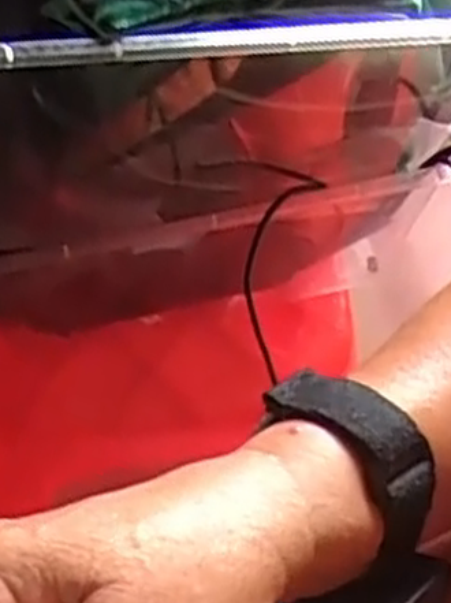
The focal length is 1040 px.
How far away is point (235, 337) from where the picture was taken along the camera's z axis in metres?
0.665

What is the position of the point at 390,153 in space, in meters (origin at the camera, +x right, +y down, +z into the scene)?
(0.090, -0.081, 0.574)

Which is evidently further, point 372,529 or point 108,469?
point 108,469

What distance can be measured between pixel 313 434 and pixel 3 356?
37.7 centimetres

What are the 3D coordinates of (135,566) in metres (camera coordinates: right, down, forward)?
(-0.022, 0.064, 0.252)

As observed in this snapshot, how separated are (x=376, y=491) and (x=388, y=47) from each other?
0.240 metres

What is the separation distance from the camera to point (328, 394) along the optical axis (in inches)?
12.49

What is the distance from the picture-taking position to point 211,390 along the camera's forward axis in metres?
0.659

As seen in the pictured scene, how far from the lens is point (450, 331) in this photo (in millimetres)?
356

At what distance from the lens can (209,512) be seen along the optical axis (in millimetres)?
272

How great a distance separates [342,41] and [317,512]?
24.1 centimetres

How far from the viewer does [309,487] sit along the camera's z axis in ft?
0.952

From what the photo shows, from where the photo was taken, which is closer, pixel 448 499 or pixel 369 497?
pixel 369 497

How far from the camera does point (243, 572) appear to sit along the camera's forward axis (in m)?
0.265

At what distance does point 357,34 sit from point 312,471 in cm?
23.4

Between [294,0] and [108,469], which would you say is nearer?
[294,0]

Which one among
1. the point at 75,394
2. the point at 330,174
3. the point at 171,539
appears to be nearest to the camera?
the point at 171,539

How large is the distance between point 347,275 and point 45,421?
0.715 ft

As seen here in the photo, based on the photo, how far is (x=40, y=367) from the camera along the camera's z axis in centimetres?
64.6

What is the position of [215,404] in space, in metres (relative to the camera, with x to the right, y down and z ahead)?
(-0.007, 0.065, 0.658)

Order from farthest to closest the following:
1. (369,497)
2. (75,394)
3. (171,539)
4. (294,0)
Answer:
(75,394), (294,0), (369,497), (171,539)

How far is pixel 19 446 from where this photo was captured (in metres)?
0.672

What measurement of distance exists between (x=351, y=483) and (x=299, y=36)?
0.222 meters
